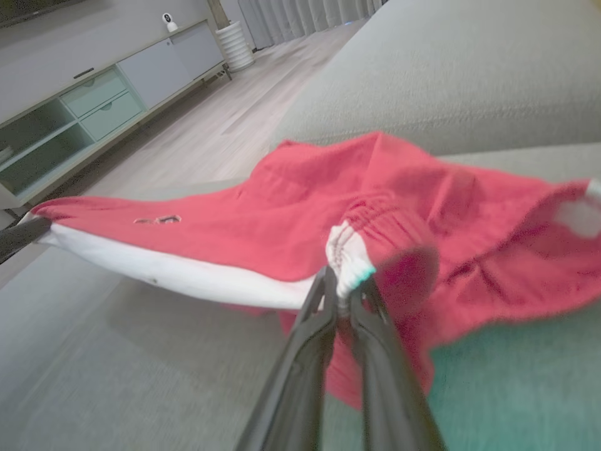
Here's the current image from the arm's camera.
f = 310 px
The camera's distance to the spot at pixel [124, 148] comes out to two hundred forty-nine centimetres.
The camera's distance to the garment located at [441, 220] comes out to fifteen centimetres.
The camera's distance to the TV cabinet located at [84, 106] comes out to two hundred one centimetres.
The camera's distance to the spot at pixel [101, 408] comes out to eighteen centimetres.
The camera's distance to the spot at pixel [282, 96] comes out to two hundred two centimetres.
